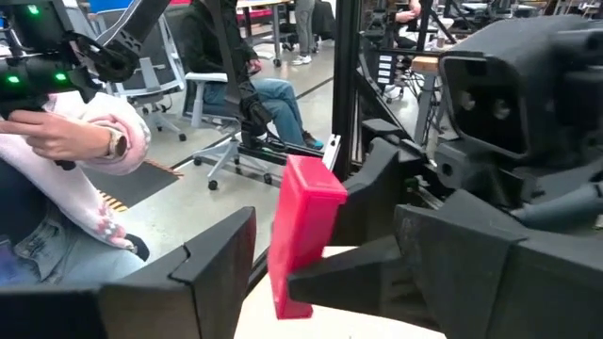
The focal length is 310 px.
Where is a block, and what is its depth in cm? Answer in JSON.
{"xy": [301, 234], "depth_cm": 11.7}
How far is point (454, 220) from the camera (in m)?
0.082
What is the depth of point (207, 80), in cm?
172.3
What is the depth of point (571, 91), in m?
0.110
